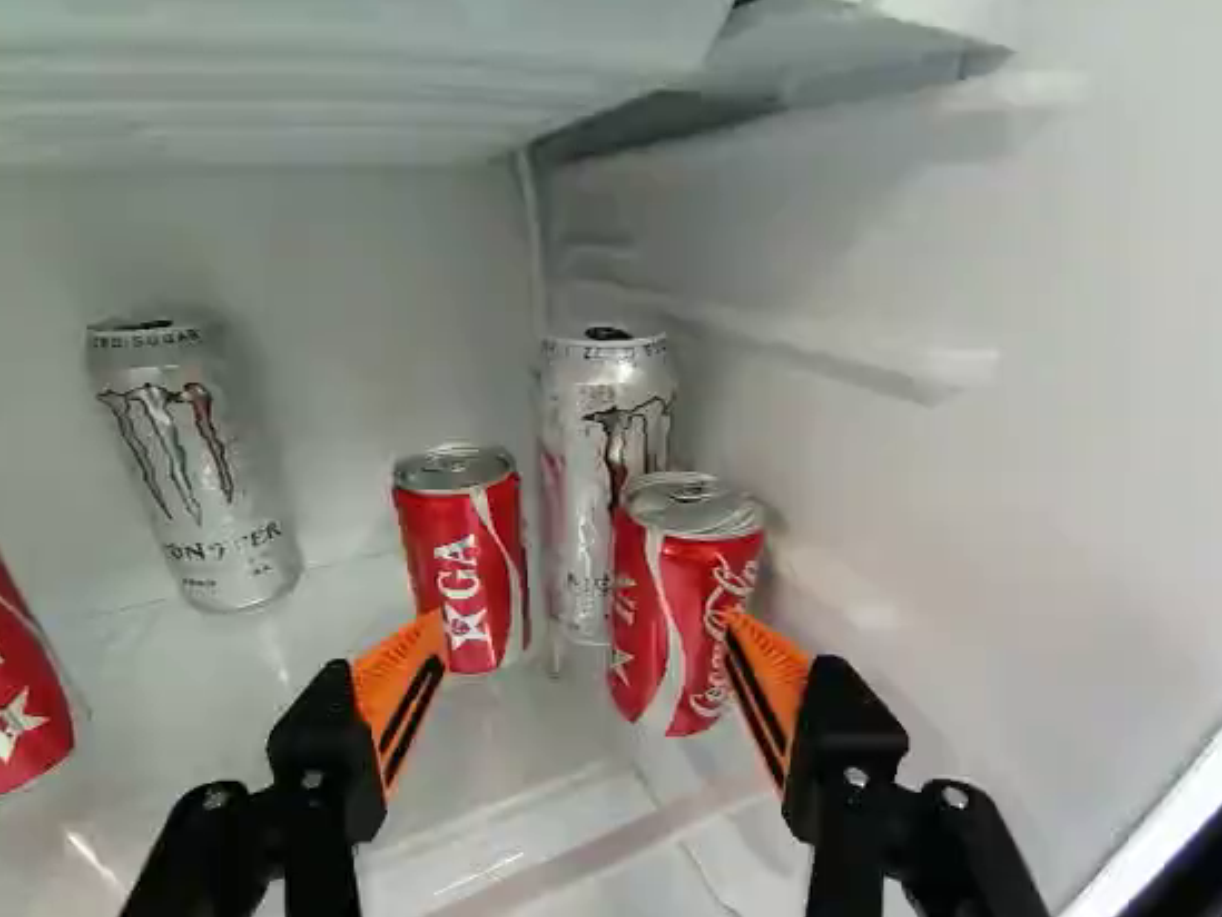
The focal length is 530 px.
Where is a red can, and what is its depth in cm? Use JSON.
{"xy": [459, 557], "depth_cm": 23.0}
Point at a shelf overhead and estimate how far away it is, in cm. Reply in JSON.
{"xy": [294, 74], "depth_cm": 11.4}
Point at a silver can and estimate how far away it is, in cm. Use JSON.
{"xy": [604, 475], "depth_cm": 22.9}
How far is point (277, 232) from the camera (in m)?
0.29
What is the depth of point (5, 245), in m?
0.25
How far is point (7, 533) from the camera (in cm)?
29.2
